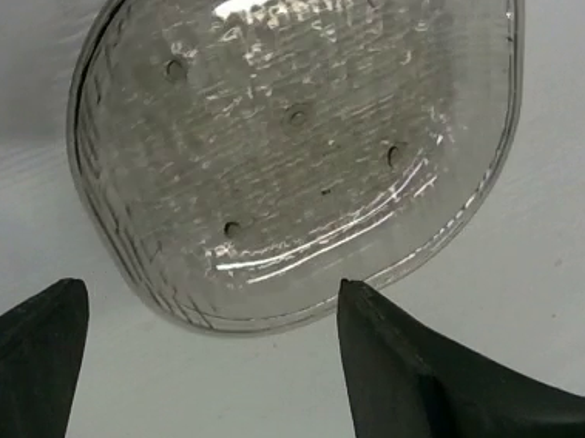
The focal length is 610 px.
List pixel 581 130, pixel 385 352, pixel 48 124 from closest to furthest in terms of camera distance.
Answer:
pixel 385 352 < pixel 48 124 < pixel 581 130

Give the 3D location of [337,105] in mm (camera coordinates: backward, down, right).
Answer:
(-211, -39, 15)

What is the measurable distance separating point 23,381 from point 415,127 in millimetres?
172

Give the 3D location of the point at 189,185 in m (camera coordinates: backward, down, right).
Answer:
(-0.204, -0.011, -0.035)

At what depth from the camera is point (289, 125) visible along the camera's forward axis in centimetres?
20.7

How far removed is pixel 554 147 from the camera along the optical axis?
269 millimetres

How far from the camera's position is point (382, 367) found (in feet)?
0.351

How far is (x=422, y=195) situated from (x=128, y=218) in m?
0.120

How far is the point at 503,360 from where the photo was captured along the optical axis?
1.144ft

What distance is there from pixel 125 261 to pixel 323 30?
0.339ft

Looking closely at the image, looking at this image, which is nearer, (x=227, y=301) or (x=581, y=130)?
(x=227, y=301)

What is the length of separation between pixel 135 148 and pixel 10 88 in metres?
0.041

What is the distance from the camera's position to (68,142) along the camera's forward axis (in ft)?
0.588

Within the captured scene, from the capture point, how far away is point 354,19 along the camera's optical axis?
19.7 cm

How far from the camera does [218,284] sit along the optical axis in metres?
0.234

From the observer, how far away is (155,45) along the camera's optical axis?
0.174 m

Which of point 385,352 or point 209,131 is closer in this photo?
point 385,352

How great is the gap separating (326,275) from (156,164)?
0.094 m

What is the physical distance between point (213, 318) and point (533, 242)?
160 millimetres

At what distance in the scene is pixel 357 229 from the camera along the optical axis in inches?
9.77

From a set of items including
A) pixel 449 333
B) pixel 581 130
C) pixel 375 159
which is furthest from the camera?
pixel 449 333

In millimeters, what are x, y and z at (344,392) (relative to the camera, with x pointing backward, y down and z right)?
(-306, 88, 26)

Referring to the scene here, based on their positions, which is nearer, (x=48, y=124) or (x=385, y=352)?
(x=385, y=352)
